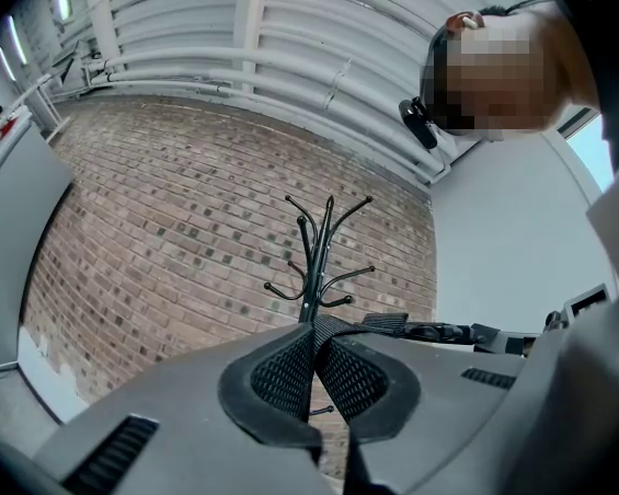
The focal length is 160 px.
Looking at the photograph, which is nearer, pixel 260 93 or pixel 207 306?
pixel 207 306

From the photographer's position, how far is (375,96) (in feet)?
2.46

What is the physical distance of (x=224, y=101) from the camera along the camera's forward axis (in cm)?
99.1

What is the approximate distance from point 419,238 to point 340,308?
0.81 meters

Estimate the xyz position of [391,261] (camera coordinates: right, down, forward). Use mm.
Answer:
(498, 85, 939)

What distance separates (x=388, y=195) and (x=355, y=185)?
285 mm

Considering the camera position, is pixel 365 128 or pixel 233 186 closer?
pixel 233 186

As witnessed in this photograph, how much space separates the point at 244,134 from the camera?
36.86 inches

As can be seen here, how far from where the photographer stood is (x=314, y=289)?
0.45 metres

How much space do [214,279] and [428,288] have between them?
4.167 feet

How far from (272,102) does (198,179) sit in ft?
2.50

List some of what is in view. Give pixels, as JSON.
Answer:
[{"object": "strap", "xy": [400, 325]}]

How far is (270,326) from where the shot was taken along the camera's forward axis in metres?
0.65

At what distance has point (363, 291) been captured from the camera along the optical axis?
2.706 ft

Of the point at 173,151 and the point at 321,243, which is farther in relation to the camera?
the point at 173,151

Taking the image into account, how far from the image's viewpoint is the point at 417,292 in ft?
3.05

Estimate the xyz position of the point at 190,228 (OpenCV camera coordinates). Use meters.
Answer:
(-0.559, -0.088, 0.677)

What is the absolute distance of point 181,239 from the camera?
65.1 centimetres
